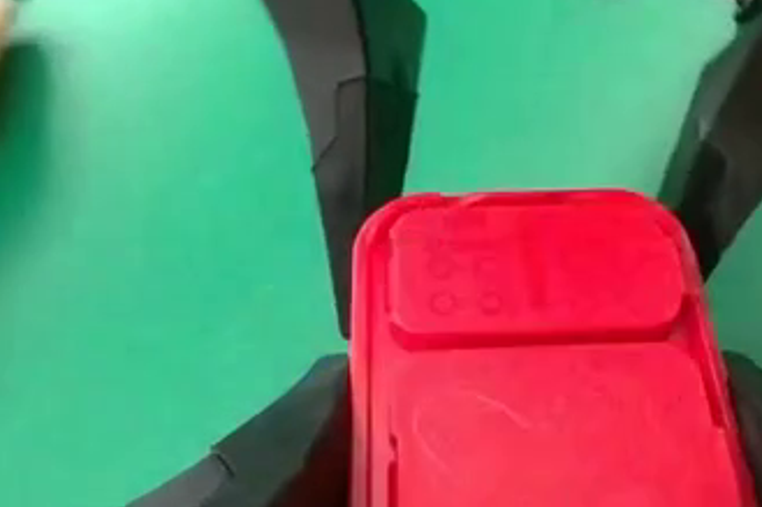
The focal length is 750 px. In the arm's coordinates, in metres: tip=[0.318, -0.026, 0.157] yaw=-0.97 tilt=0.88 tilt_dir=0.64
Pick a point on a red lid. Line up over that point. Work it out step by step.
Red lid: at (552, 422)
Going straight down, the gripper lands at: (534, 394)
Offset right in the image ~ 0.002 m
Offset up in the image ~ -0.008 m
Image right, in the arm's axes = (cos(yaw), sin(yaw)) = (cos(-0.97), sin(-0.97)) = (0.565, -0.825)
Image up, in the arm's axes = (-sin(yaw), cos(yaw)) = (0.825, 0.565)
Move = offset right * image right + offset up * image up = 0.002 * (0.565, -0.825) + (-0.008) * (0.825, 0.565) = (-0.005, -0.006) m
Goal = tip + move = (0.318, -0.026) + (-0.005, -0.006) = (0.313, -0.032) m
Distance to move = sqrt((-0.005)**2 + (-0.006)**2) = 0.008 m
Lined up before moving (within 0.02 m)? 0.008 < 0.02, so yes
